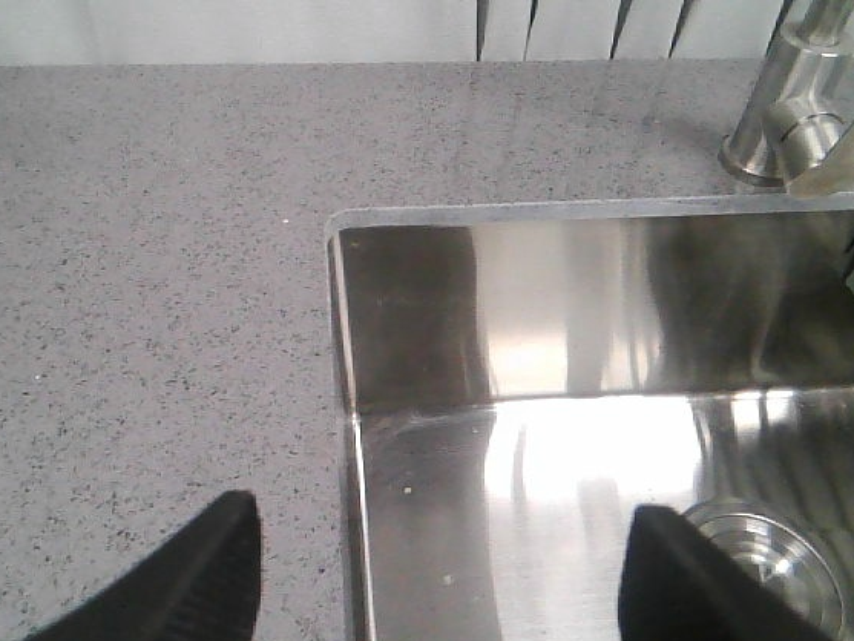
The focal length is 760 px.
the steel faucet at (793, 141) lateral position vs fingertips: Right 9 in.
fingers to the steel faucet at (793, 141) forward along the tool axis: 14 in.
